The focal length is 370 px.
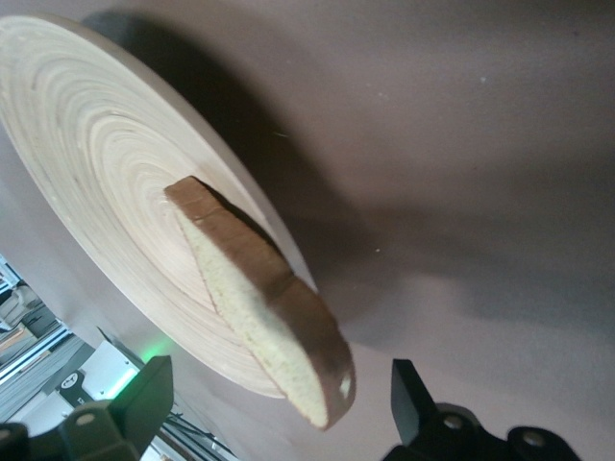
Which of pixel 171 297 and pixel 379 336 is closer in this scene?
pixel 379 336

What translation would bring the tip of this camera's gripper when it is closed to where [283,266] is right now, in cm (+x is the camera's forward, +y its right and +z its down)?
(0.1, -0.1, -4.4)

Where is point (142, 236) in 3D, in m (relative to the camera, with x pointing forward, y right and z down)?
(0.332, -0.150, 0.004)

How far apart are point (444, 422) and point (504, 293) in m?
0.083

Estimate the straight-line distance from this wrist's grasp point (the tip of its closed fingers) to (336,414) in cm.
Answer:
3.3

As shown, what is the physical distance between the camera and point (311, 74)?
6.17 inches

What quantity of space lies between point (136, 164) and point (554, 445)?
271 millimetres

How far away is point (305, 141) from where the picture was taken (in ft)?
0.592

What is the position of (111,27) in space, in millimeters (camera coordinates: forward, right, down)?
(214, -115, -119)

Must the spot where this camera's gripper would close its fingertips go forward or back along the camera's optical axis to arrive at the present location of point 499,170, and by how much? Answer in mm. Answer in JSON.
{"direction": "back", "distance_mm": 28}

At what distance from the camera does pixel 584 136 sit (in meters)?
0.115

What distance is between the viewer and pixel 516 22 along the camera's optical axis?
108 mm

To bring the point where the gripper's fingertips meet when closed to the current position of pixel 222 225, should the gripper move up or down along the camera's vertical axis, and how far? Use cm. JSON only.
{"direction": "up", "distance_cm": 6.3}

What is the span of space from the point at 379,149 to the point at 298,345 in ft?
0.292

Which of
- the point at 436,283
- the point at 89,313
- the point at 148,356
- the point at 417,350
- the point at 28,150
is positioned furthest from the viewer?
the point at 89,313

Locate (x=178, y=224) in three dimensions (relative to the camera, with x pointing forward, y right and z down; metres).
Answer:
(0.287, -0.102, -0.006)

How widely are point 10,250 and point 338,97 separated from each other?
1.118m

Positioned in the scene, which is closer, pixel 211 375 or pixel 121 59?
pixel 121 59

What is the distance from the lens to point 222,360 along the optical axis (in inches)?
13.44

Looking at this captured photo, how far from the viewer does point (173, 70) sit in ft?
0.673

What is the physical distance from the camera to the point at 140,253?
34.8 centimetres

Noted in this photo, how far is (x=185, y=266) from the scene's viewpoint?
0.318m

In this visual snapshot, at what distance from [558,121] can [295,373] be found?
141 mm

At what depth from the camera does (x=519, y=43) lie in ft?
0.362

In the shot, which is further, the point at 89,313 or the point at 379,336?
the point at 89,313

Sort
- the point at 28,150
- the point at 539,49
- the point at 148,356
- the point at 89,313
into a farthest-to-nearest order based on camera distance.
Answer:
1. the point at 89,313
2. the point at 148,356
3. the point at 28,150
4. the point at 539,49

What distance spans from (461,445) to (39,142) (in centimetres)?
34.1
